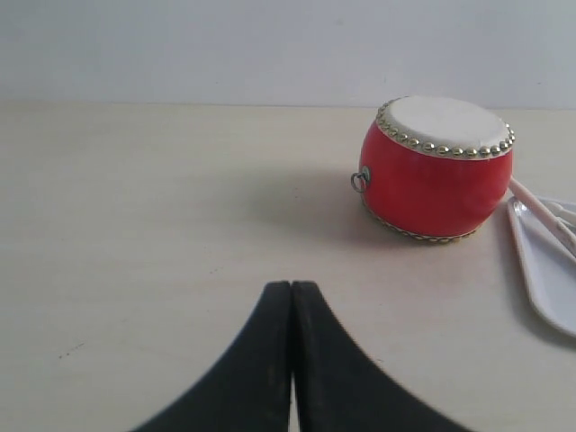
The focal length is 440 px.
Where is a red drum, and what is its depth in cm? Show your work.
Pixel: (433, 177)
Edge pixels: (363, 142), (504, 192)
Span in pixels = sqrt((504 - 363)**2 + (192 - 142)**2) = 150 px
True span ~ 13.4 cm
Depth = focal length * true span / span in pixels = 440 * 13.4 / 150 = 39.3 cm
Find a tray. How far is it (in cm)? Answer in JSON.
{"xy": [549, 265], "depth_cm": 40.6}
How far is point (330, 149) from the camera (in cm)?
57.4
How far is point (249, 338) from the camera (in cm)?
8.7
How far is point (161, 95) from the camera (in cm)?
65.9
